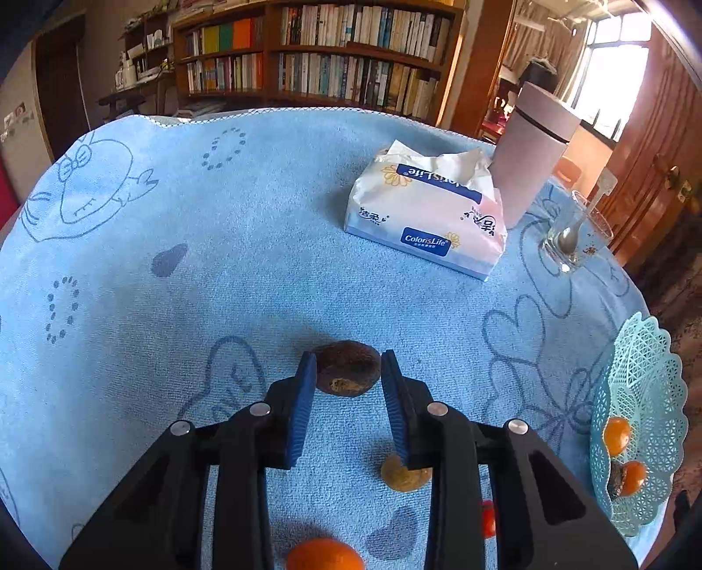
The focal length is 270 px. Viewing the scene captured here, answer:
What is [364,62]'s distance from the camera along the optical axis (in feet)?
2.674

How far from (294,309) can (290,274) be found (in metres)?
0.028

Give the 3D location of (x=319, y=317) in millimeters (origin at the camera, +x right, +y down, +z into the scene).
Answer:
(-19, 19, 175)

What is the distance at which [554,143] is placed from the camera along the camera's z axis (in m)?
0.162

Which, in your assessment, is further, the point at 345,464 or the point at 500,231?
the point at 500,231

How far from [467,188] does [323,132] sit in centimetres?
19.0

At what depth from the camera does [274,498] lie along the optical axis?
111 millimetres

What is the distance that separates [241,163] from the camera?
256 mm

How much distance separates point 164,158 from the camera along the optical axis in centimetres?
25.1

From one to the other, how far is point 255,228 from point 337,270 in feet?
0.256

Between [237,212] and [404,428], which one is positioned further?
[237,212]

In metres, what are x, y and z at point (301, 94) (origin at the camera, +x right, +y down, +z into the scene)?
(-0.221, -0.913, 1.014)

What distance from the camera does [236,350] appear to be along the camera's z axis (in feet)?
0.509

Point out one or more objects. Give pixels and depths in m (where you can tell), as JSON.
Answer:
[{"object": "basket", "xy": [649, 407]}, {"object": "tissue pack", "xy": [428, 219], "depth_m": 0.185}, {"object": "spoon", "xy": [570, 236], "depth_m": 0.220}, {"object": "tan fruit", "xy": [404, 475], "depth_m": 0.111}, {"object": "dark brown wrinkled fruit", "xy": [348, 367], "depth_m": 0.120}, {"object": "pink flask", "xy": [532, 151], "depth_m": 0.181}]

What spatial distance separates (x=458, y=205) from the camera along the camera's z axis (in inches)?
7.24

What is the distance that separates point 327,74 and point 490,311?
1222mm

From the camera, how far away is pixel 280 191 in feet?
0.778

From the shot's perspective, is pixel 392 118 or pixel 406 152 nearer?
pixel 406 152
